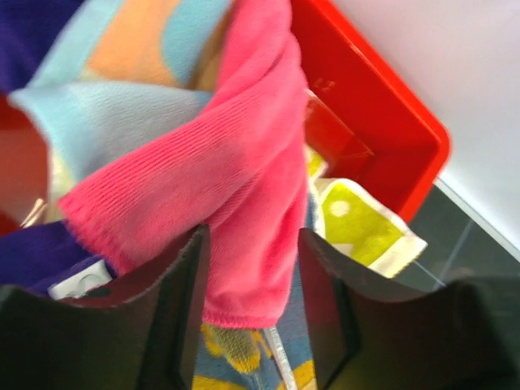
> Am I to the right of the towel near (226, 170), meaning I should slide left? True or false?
True
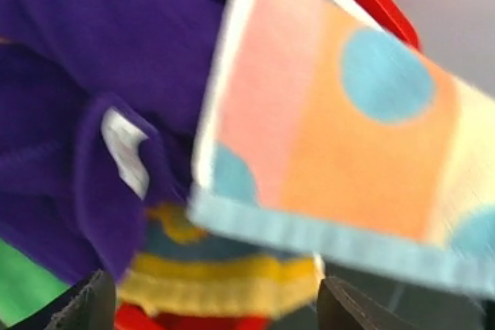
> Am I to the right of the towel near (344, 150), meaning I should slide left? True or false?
False
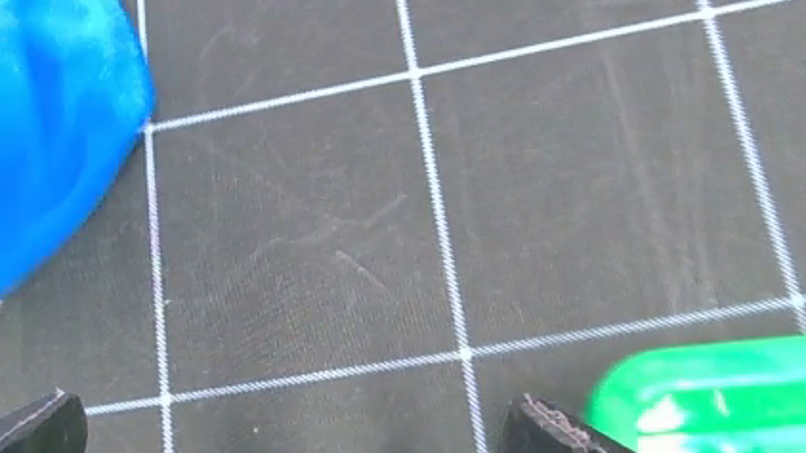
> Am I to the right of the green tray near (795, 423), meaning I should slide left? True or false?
False
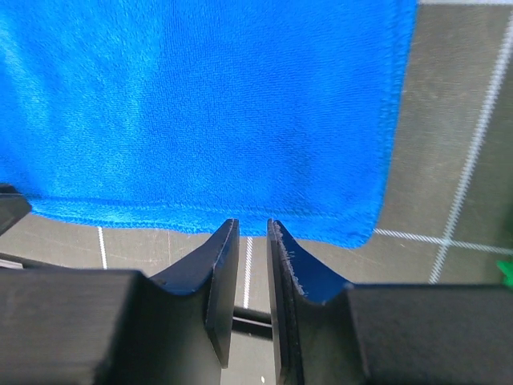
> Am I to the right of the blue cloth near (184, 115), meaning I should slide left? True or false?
True
